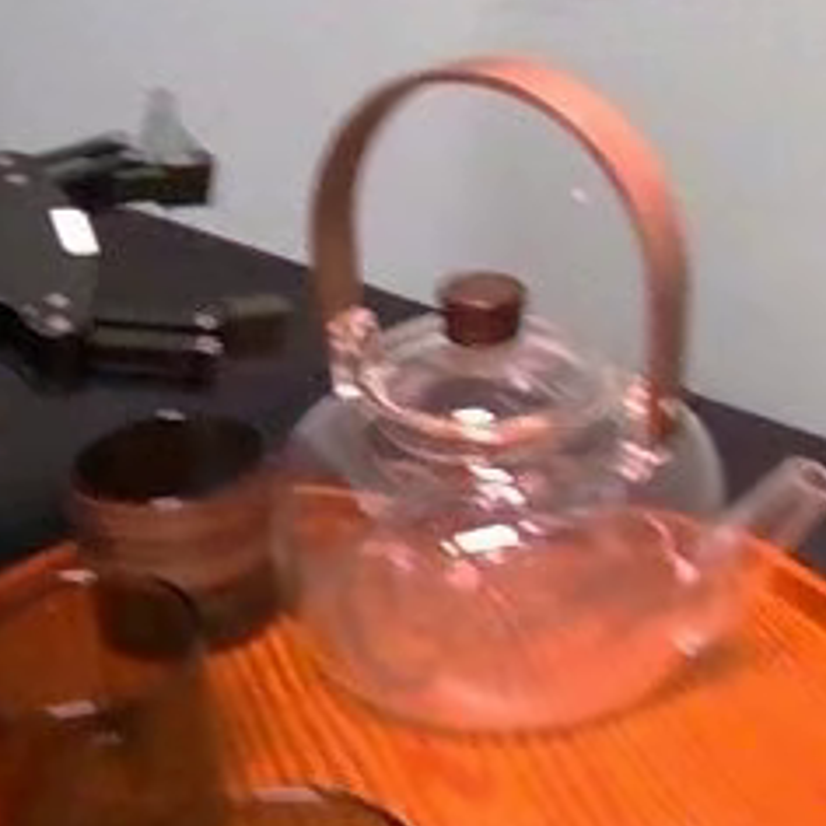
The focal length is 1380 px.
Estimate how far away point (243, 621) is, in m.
0.457
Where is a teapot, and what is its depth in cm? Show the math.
Location: (512, 547)
Edge pixels: (336, 131), (646, 695)
Size in the image = √((646 - 336)² + (695 - 131)²) = 644 px
Actual size ≈ 19.2 cm
Distance = focal length · actual size / size in the image = 1380 · 19.2 / 644 = 41.1 cm
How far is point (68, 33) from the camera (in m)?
0.942
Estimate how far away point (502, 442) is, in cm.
39.3
